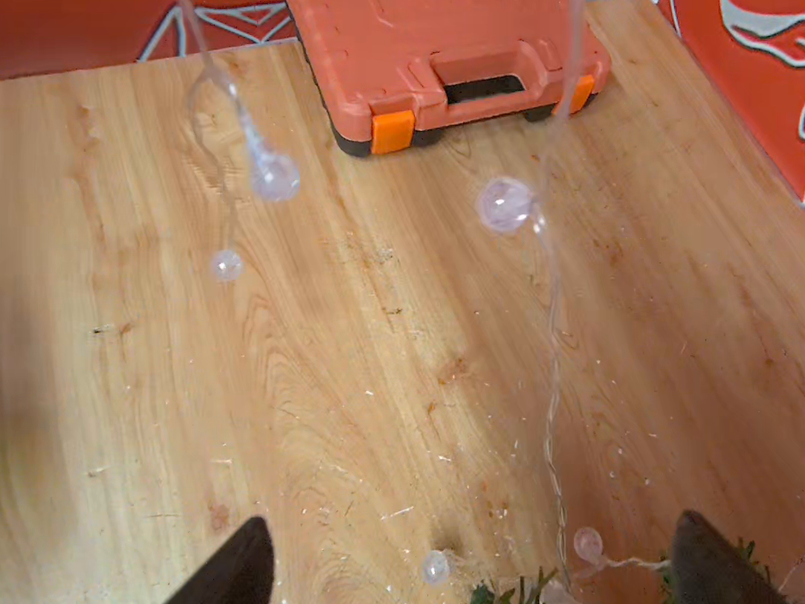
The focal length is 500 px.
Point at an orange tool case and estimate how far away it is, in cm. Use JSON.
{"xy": [433, 24], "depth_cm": 44.2}
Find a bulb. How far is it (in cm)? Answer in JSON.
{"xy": [508, 201], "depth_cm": 44.9}
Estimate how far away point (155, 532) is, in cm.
28.9
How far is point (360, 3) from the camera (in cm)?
43.2
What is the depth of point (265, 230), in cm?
38.2
